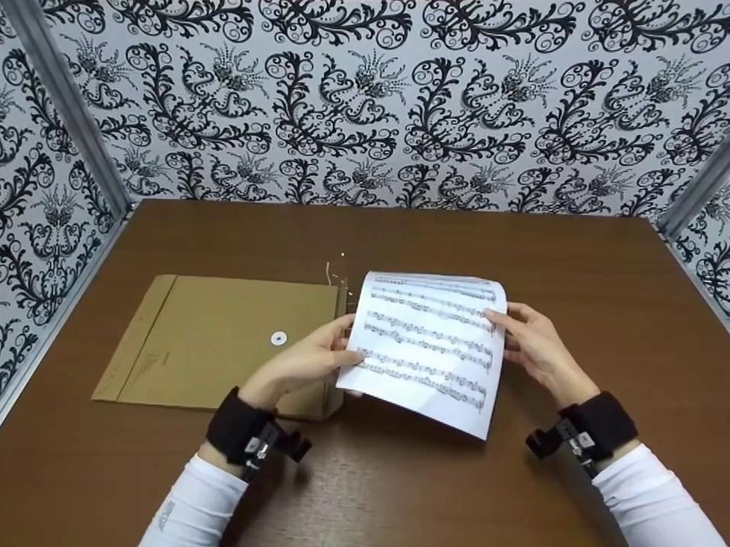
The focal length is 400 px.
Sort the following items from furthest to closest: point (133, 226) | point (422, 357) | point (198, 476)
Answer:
point (133, 226)
point (422, 357)
point (198, 476)

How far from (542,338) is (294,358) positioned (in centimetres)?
31.1

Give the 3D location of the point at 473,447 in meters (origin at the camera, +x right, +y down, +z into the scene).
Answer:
(0.143, 0.231, 0.536)

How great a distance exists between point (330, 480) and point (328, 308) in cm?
26.3

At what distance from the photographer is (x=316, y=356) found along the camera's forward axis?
44.2 centimetres

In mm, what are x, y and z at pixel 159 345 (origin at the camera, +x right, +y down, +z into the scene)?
(-320, 112, 603)

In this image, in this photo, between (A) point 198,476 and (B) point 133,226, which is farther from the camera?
(B) point 133,226

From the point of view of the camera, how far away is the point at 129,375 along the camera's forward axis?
57.0cm

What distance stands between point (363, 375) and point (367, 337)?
0.170 feet

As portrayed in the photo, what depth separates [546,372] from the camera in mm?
498

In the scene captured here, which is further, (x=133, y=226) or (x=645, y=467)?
(x=133, y=226)

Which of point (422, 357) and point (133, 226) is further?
point (133, 226)

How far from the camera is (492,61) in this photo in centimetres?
63.0

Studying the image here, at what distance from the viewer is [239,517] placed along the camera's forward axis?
0.469 metres

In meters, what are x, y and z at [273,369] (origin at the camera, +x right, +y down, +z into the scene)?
(-0.100, 0.104, 0.427)

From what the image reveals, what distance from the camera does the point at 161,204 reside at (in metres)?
0.849

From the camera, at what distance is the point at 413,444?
1.771 feet

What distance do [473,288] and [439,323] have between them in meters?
0.101

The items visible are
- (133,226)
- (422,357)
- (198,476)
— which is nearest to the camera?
(198,476)

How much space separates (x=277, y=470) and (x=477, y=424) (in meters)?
0.258

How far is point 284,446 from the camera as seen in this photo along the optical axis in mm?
442

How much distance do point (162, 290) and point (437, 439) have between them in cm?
50.8

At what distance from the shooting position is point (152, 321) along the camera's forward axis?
2.076 ft
